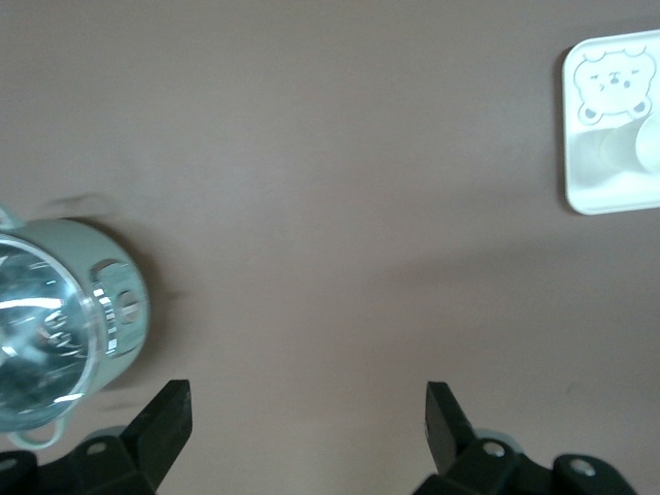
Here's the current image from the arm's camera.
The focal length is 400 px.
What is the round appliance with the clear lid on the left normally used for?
It looks like a small electric cooking pot, which is normally used for heating or cooking food.
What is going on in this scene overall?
The camera looks down on a mostly bare, greyish surface with a few household items near its edges. Black gripper fingers reach in from the bottom, and they don't appear to be holding anything.
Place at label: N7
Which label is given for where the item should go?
N7
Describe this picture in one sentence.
A pale green pot with a clear lid and a white tray with a bear drawing sit on a plain greyish surface, with black gripper parts at the bottom edge.
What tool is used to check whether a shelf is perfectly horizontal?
A spirit level
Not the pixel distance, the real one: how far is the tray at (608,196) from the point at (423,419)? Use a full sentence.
As the crow flies, the tray at (608,196) to the point at (423,419) is 40.6 cm.
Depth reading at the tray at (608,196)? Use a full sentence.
The tray at (608,196) is at a depth of 53.4 cm.
